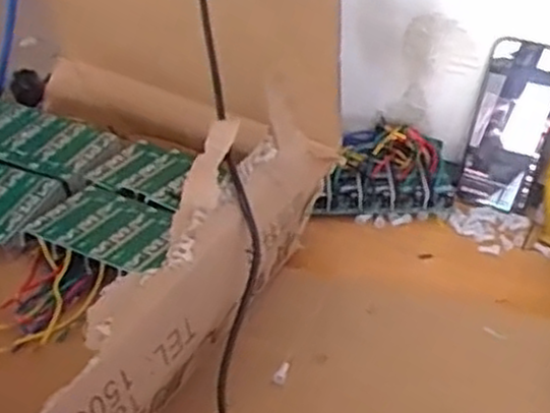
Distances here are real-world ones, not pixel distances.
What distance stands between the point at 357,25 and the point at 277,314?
360 millimetres

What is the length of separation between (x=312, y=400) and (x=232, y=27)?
28.6 cm

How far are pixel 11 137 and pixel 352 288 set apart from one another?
1.107ft

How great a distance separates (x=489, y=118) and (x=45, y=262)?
0.450m

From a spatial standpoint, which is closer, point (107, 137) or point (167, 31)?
point (107, 137)

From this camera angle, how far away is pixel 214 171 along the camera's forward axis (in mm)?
546

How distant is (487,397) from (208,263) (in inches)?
9.30

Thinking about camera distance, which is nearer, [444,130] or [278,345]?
[278,345]

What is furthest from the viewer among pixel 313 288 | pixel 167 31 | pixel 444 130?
pixel 167 31

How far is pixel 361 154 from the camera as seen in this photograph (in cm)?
81.3

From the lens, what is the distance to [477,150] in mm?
786

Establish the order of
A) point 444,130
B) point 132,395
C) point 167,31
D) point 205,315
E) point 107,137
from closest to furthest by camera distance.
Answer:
1. point 132,395
2. point 205,315
3. point 107,137
4. point 444,130
5. point 167,31

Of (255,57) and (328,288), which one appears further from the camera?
(328,288)

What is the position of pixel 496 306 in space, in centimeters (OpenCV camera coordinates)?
(19.6, 8.8, 65.1)

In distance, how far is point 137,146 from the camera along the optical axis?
0.724m

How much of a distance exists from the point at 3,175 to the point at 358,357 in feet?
1.117

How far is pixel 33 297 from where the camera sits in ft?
1.872

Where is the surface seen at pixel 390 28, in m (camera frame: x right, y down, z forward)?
(0.123, -0.184, 0.817)

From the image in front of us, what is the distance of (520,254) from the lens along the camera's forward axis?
719mm

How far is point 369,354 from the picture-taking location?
1.964ft

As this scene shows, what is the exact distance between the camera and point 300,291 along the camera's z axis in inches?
26.13

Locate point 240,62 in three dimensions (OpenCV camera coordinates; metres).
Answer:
(-0.025, -0.107, 0.593)

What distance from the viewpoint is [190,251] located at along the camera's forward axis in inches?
20.21
